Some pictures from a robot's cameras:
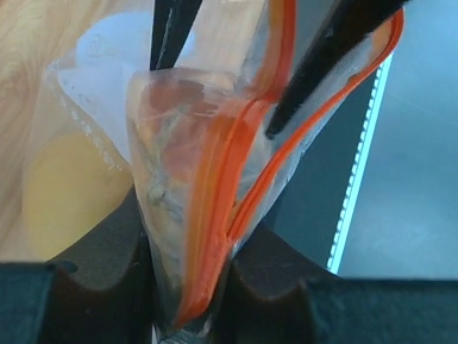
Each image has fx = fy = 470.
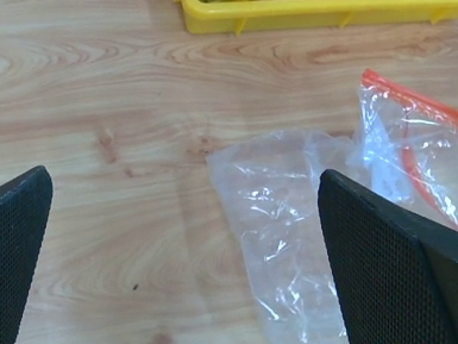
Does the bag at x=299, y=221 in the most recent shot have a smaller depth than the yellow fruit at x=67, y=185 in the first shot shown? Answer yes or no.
no
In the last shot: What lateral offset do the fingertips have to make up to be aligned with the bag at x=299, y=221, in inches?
right 4.1 inches
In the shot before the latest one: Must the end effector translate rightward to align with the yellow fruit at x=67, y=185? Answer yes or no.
no
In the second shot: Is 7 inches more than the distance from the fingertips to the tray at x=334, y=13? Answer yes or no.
no
